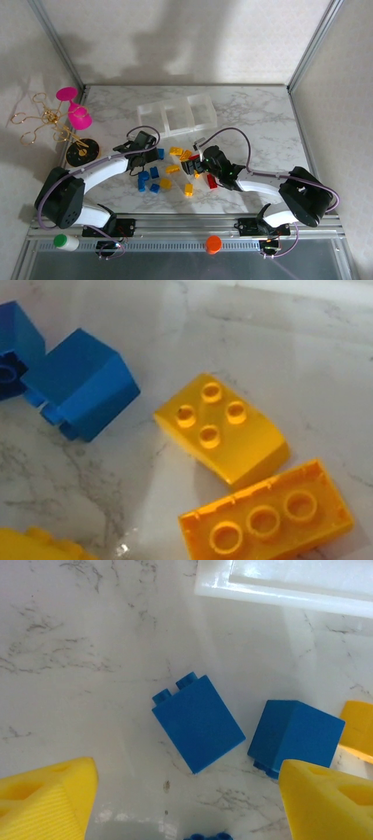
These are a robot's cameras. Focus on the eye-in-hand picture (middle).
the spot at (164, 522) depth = 7.9 inches
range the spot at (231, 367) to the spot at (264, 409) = 1.3 inches
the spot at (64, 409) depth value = 8.4 inches
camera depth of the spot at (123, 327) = 10.9 inches
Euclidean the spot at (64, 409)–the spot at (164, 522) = 2.7 inches
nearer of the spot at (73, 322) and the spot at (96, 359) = The spot at (96, 359)
